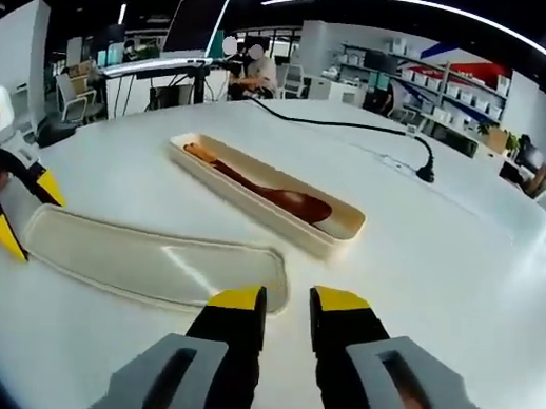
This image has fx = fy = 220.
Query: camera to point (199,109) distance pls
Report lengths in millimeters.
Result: Around 483 millimeters.
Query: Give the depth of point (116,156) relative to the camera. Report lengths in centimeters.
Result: 25 centimeters from the camera.
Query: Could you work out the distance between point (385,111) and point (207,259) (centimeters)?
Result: Straight line: 386 centimeters.
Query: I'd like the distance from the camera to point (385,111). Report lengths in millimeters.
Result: The camera is 3119 millimeters from point (385,111).
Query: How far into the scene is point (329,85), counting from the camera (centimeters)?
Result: That's 274 centimeters.
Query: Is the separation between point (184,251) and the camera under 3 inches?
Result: Nope
